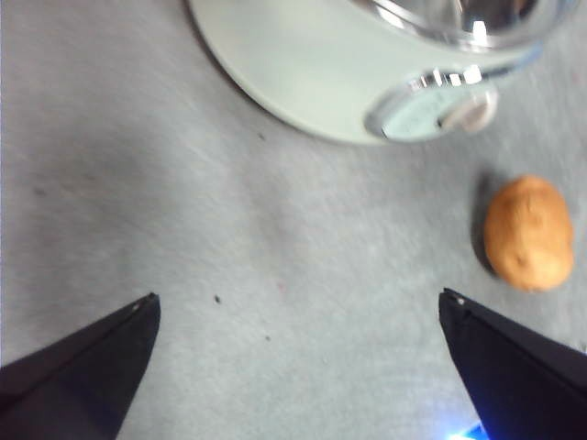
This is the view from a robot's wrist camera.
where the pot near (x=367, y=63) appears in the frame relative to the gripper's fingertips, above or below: above
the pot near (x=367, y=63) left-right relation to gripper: right
